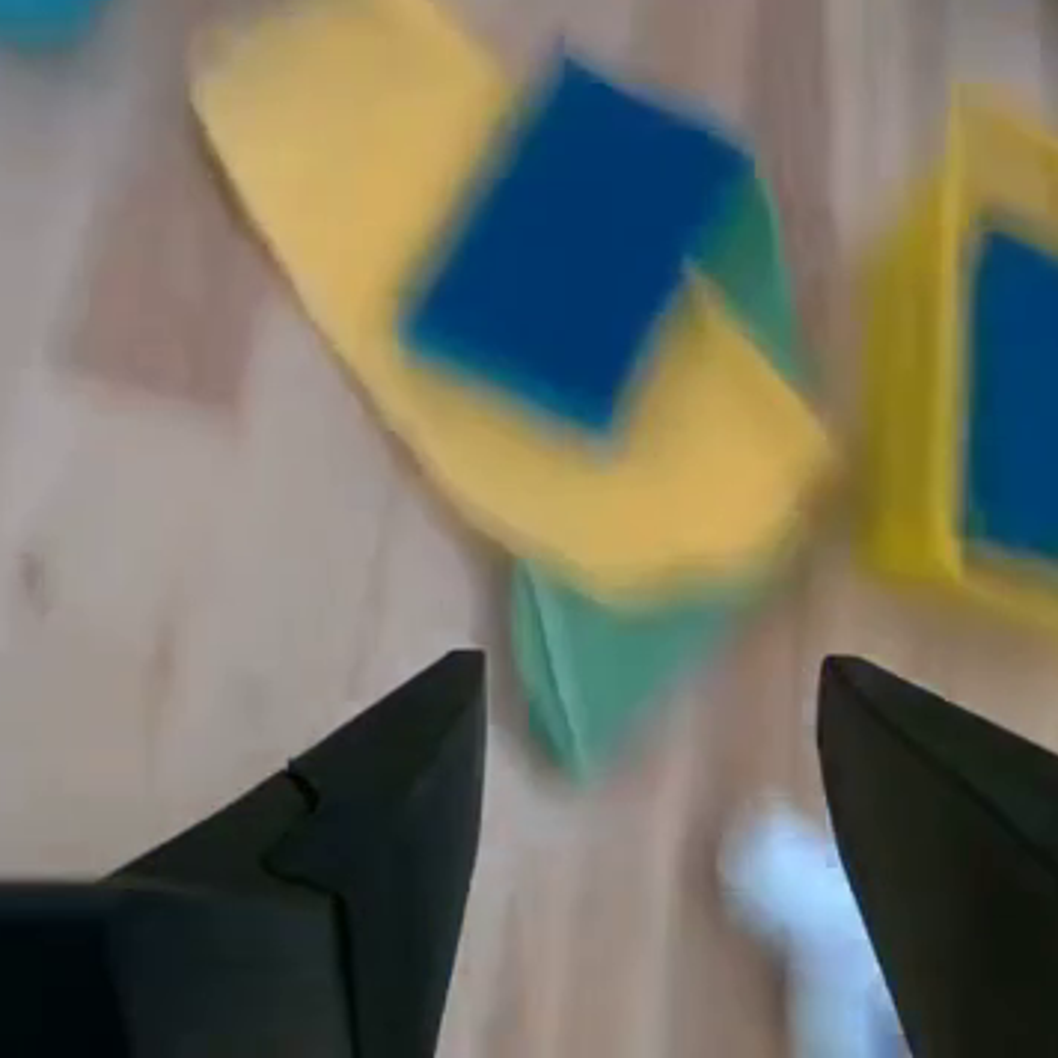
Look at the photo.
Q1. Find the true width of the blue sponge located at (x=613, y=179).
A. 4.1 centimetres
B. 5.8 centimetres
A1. B. 5.8 centimetres

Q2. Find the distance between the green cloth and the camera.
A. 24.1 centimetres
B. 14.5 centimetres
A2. A. 24.1 centimetres

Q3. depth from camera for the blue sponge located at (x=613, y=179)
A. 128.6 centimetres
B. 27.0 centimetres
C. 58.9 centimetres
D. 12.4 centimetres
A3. B. 27.0 centimetres

